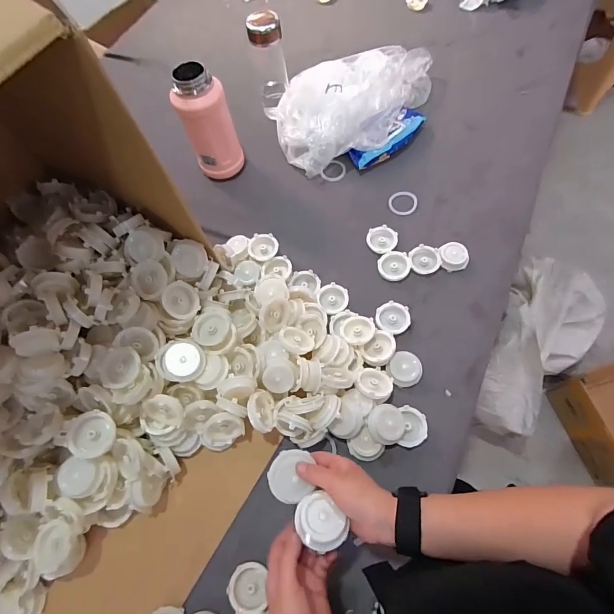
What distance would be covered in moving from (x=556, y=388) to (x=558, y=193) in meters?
0.841

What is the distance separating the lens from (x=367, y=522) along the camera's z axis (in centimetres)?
36.7

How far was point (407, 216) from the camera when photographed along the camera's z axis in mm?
748

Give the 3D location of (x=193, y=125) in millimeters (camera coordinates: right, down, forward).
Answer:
(-212, -341, 700)

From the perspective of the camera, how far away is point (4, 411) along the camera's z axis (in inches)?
20.81

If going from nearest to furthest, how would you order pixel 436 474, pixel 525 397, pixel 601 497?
pixel 601 497 → pixel 436 474 → pixel 525 397

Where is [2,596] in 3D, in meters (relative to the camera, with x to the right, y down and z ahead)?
(-0.403, 0.384, 0.488)

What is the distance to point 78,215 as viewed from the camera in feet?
1.926

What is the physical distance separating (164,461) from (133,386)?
0.126 meters

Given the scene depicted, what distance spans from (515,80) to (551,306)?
2.210 ft

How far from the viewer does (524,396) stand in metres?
1.001

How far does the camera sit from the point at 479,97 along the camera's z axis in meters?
0.886

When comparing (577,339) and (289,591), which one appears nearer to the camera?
(289,591)

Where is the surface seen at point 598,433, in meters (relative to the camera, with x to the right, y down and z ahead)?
(0.884, 0.384, 1.082)

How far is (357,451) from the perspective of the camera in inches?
21.81

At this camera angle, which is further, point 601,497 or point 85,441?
point 85,441

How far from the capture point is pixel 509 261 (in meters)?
0.679

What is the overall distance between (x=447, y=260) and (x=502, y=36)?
0.738 metres

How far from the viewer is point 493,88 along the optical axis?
881 millimetres

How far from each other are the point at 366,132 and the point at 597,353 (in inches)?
53.97

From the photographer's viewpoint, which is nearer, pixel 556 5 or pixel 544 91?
pixel 544 91

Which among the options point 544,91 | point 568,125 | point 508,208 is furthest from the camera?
point 568,125

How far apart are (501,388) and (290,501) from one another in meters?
0.830
